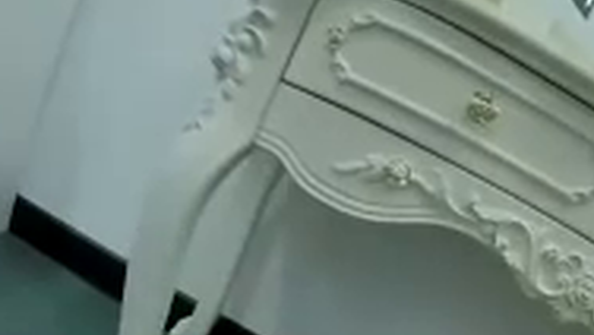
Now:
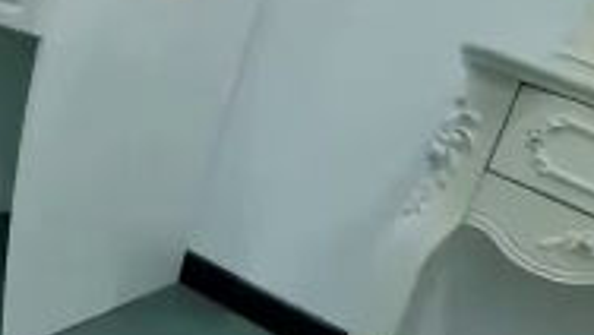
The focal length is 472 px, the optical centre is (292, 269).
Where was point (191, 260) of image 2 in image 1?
[21, 207]
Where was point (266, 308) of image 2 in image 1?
[91, 259]
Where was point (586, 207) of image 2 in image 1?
[395, 125]
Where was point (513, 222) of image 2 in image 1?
[307, 142]
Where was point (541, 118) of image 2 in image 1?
[345, 15]
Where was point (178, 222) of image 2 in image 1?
[8, 164]
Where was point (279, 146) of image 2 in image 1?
[115, 82]
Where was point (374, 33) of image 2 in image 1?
out of view
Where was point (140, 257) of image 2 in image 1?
out of view
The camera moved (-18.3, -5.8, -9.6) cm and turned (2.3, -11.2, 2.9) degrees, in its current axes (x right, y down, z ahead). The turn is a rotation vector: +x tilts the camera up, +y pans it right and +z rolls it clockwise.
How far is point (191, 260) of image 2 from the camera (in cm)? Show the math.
In image 1: (21, 207)
Lens distortion: too large to triangulate
Estimated depth ≈ 133.2 cm
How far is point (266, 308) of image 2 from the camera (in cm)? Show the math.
In image 1: (91, 259)
Lens distortion: too large to triangulate
Estimated depth ≈ 126.8 cm
